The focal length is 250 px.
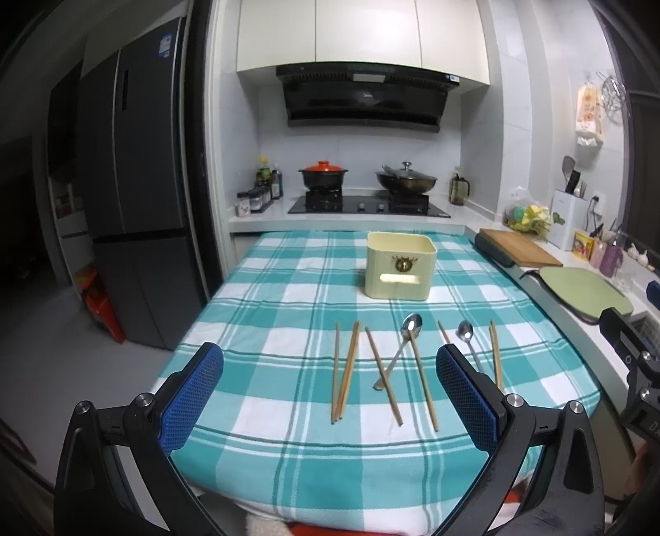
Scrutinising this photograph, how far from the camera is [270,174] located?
4.369ft

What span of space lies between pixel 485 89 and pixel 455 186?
2.072 feet

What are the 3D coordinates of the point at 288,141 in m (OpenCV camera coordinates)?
(-0.234, -0.780, 1.358)

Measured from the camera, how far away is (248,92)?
1.06 meters

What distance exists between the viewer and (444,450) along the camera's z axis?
24.6cm

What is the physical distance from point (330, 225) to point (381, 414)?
2.604 feet

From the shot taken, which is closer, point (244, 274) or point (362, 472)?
point (362, 472)

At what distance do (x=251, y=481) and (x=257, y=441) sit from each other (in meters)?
0.06

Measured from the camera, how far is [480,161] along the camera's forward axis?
1098 millimetres

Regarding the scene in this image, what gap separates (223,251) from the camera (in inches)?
39.62

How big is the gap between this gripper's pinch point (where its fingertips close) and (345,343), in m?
0.34

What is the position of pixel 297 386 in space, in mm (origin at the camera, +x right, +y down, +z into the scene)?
(-47, 176, 364)

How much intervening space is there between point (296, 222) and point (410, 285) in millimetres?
589

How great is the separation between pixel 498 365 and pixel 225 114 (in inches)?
47.95

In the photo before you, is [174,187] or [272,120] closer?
[174,187]

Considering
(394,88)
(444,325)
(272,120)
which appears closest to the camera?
(444,325)

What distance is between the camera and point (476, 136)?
1087mm

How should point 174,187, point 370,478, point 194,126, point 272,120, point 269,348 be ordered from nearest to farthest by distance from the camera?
point 370,478
point 269,348
point 194,126
point 174,187
point 272,120

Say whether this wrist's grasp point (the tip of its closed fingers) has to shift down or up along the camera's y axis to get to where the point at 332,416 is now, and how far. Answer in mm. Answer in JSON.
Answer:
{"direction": "down", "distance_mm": 163}

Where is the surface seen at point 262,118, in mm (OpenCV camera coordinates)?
(-395, -925, 1292)

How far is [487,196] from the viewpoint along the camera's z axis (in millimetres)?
1082

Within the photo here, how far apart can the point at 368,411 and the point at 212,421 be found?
22.4cm

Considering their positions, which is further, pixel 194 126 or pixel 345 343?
pixel 194 126

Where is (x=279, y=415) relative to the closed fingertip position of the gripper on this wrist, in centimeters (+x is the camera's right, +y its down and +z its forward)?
(-6.8, 16.5, 18.3)

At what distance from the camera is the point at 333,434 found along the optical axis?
28.7 cm

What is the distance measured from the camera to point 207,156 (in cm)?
82.3

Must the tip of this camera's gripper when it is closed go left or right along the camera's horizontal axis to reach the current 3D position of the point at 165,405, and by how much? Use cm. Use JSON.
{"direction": "left", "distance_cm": 5.1}
